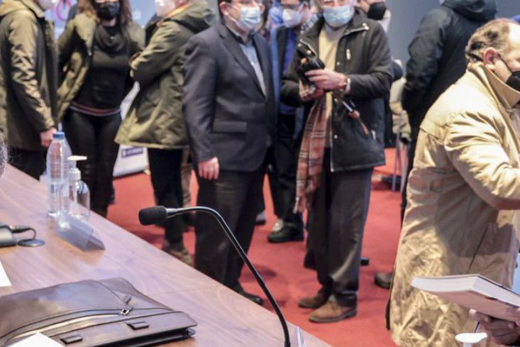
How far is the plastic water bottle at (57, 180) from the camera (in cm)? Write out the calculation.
Opposite edges: (58, 131), (55, 218)
True span ≈ 30.0 cm
Span in pixels = √((58 - 55)² + (218 - 131)²) = 87 px
Focal length ≈ 930 px
Distance from the camera = focal length · true span / span in pixels = 930 · 30.0 / 87 = 320.7 cm
